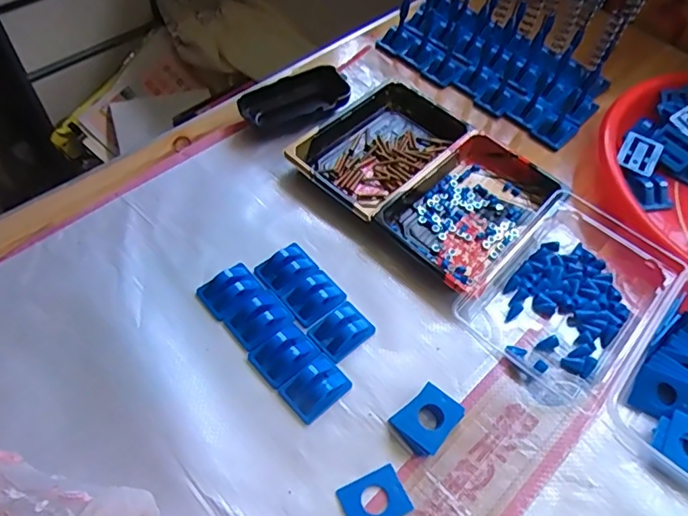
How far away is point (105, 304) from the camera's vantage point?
40.5 centimetres

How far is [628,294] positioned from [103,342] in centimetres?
42.2

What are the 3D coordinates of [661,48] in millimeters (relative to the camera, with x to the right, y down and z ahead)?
(398, -263, 668)

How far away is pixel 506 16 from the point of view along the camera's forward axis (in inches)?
22.77

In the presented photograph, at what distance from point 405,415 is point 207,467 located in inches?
5.37

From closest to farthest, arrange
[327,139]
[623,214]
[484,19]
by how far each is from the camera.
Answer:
[623,214], [327,139], [484,19]

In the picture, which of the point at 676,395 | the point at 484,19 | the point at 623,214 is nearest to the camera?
the point at 676,395

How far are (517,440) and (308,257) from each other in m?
0.21

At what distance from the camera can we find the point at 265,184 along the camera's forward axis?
0.49 metres

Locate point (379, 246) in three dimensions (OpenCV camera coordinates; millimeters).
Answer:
(31, -10, 462)

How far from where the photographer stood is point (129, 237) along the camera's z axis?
17.73 inches

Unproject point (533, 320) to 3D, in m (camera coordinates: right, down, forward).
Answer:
(0.153, 0.050, 0.430)

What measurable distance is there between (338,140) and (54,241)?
27.3 centimetres

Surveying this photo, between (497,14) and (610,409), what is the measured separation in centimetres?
42.5

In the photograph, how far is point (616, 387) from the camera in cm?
39.5

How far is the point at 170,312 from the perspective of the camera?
40.7 cm

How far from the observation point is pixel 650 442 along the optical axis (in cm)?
37.7

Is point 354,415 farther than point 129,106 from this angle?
No

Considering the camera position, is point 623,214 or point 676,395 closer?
point 676,395

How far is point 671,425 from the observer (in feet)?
1.23

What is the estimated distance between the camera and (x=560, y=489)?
13.96 inches

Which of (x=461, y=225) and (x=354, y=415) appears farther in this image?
(x=461, y=225)

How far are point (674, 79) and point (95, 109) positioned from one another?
41.95 inches
